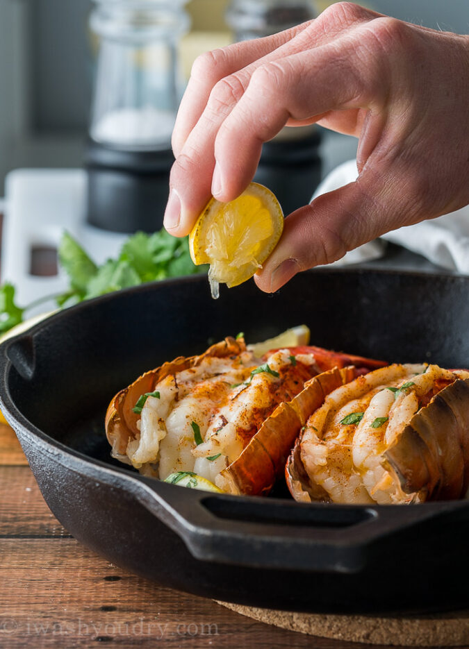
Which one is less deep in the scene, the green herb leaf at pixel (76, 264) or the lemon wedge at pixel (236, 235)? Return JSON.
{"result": "lemon wedge"}
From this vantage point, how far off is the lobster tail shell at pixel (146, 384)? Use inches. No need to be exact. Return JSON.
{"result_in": 21}
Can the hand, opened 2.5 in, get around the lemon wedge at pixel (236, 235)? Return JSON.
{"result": true}
